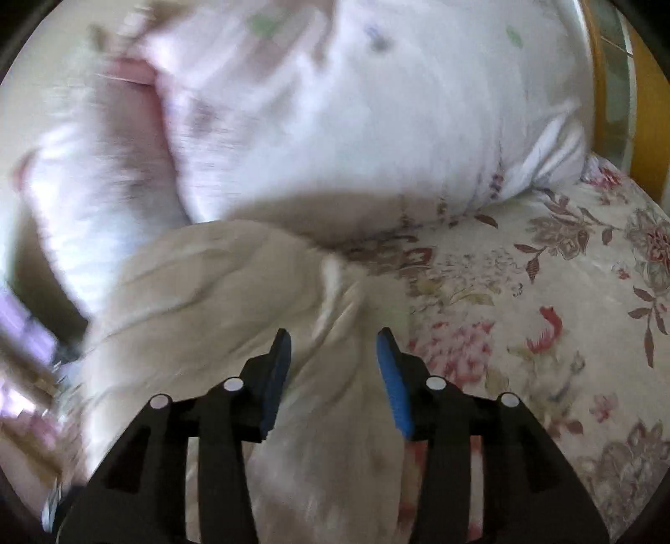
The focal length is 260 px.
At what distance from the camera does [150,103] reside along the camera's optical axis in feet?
0.674

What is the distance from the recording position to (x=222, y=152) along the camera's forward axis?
0.822 ft

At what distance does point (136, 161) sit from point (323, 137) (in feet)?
0.810

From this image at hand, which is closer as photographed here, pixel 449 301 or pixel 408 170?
pixel 449 301

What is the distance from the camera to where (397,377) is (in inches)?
3.41

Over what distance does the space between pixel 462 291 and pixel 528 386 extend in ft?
0.297

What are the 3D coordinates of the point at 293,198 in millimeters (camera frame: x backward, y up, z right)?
(-260, 79, -44)

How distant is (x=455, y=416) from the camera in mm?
61

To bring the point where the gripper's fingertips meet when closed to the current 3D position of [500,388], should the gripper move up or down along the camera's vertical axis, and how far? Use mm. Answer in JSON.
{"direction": "down", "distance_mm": 33}

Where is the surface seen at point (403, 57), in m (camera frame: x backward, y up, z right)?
(-0.174, 0.208, 0.065)

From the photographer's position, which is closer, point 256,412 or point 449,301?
point 256,412

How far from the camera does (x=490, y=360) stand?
0.445 ft

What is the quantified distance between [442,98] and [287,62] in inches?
6.41

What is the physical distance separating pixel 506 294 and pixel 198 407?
203 millimetres

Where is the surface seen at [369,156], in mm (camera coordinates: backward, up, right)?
(-230, 114, 33)

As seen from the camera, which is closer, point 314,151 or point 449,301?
point 449,301

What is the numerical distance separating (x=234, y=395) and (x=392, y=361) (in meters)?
0.060

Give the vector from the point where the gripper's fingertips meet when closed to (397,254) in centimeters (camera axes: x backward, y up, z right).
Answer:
(-10.3, 5.5, 5.6)

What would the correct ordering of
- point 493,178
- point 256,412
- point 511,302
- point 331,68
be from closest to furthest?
point 256,412 < point 511,302 < point 331,68 < point 493,178

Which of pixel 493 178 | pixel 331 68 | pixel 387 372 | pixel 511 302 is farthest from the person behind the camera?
pixel 493 178

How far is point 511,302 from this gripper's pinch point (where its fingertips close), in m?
0.135

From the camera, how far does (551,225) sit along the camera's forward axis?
198mm

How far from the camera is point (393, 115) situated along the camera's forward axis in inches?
8.07

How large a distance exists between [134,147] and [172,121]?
2.50 inches

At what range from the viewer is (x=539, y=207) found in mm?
220

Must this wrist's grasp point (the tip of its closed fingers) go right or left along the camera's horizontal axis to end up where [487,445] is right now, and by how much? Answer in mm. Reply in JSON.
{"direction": "right", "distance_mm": 45}

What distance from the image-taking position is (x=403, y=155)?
22.7 centimetres
